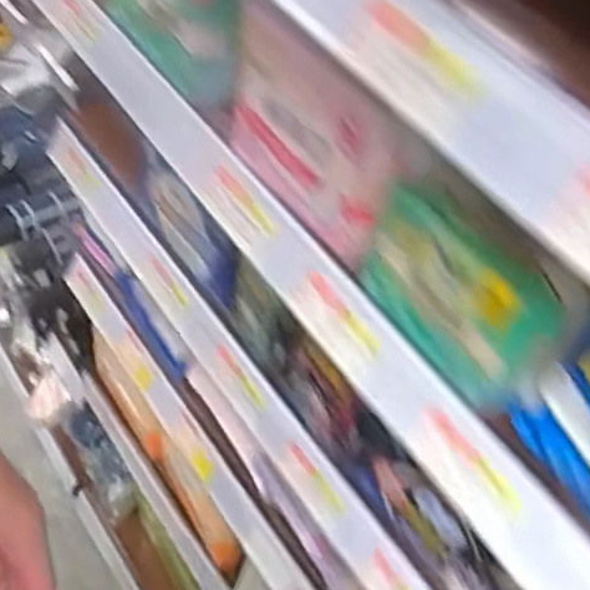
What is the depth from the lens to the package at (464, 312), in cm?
39.1
